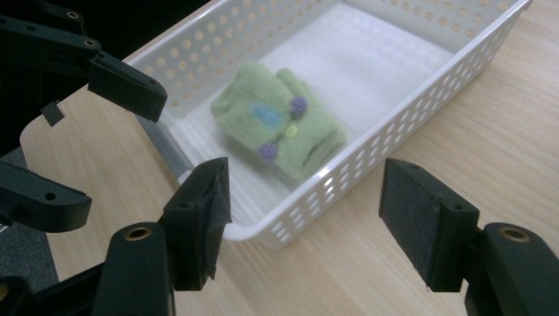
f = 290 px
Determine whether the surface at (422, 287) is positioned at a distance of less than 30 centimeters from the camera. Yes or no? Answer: Yes.
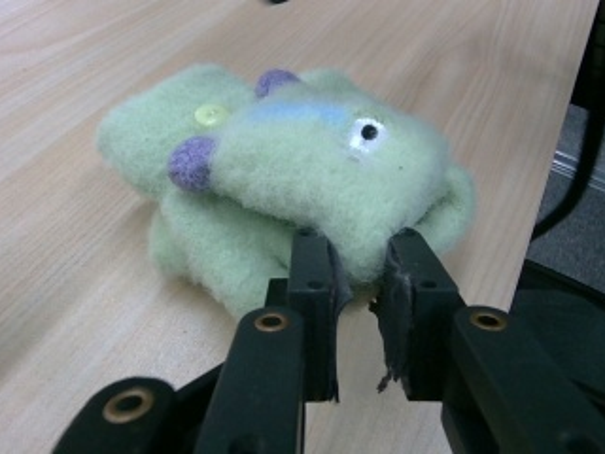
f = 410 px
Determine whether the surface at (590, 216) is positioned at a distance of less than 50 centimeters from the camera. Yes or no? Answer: No.
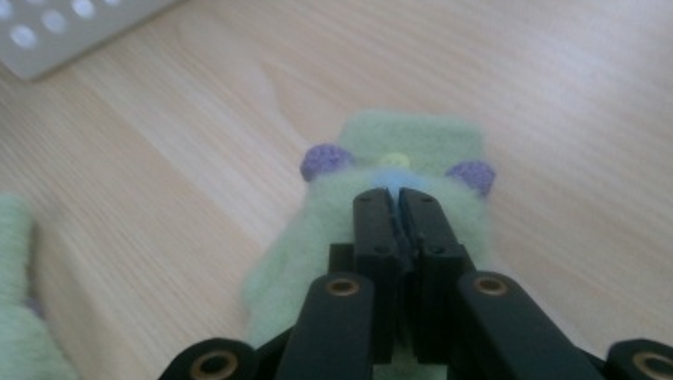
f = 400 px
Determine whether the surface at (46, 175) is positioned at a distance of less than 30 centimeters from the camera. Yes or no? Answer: Yes.
